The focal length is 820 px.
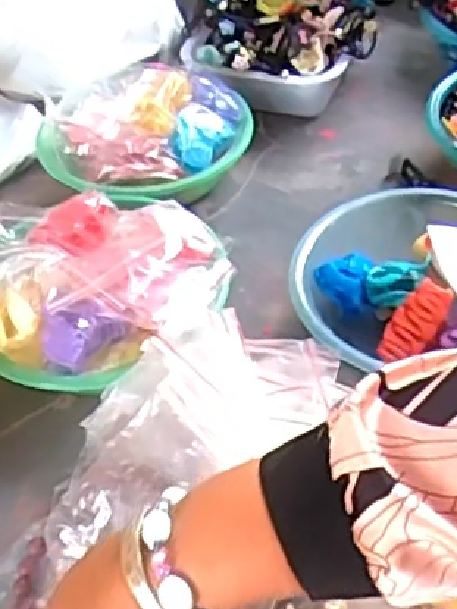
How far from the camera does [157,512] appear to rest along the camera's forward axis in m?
0.371

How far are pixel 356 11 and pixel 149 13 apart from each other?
0.281m

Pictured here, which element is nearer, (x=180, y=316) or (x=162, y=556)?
(x=162, y=556)

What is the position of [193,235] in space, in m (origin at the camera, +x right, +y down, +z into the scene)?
(-0.033, -0.064, 0.760)

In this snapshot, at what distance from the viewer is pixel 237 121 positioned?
3.077 feet

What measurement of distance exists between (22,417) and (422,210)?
0.438 metres

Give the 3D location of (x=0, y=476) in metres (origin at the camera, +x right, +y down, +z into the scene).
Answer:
(-0.196, 0.147, 0.722)

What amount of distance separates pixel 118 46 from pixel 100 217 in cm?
36.7

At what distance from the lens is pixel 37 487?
0.688m

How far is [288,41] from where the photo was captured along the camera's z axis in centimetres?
98.6

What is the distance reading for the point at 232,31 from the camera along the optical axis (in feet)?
3.449

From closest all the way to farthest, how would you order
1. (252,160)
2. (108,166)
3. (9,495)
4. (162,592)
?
1. (162,592)
2. (9,495)
3. (108,166)
4. (252,160)

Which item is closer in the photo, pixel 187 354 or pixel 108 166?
pixel 187 354

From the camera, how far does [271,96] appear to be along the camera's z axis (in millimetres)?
1018

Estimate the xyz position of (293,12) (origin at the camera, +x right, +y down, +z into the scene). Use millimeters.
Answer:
(82, -370, 1020)

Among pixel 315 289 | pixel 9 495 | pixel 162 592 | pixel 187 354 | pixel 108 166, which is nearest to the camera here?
pixel 162 592

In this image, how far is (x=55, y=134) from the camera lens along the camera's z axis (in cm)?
93.4

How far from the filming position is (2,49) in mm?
1102

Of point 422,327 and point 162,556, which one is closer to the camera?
point 162,556

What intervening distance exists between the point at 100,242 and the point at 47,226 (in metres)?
0.059

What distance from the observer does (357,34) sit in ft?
3.306

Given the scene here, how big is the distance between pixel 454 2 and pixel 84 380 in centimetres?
71.6

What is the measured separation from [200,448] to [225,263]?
235 mm
